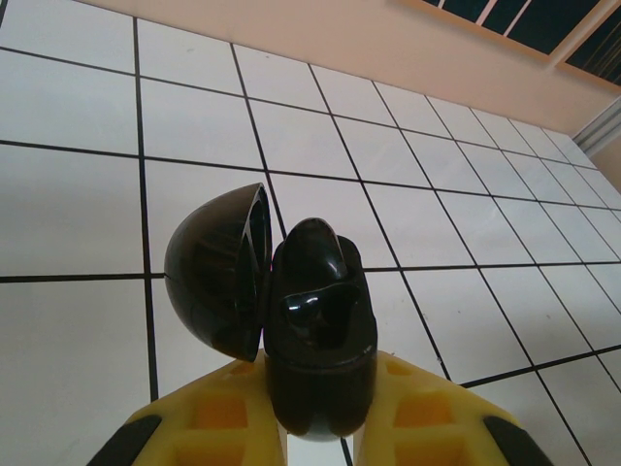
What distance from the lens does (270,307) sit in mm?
74

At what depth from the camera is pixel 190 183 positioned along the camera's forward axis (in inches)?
11.29

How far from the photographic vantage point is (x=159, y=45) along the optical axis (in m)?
0.373

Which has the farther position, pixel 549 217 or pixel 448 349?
pixel 549 217

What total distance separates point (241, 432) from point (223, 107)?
1.108 feet

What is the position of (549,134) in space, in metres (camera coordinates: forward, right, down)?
(0.719, 0.456, -0.190)

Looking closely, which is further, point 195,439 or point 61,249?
point 61,249

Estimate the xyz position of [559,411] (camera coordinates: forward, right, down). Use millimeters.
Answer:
(306, 202, 142)

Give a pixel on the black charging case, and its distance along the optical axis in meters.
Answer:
[315,320], 0.072 meters

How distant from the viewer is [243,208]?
84 millimetres

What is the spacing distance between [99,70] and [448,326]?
1.174 feet

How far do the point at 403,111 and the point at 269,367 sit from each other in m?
0.500

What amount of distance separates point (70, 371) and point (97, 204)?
0.106 m

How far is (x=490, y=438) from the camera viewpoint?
0.196 feet

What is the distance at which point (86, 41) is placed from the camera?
0.333 metres

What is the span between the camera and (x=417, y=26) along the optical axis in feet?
1.575

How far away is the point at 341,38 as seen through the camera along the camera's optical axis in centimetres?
46.6

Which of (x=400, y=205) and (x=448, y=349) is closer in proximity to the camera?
(x=448, y=349)
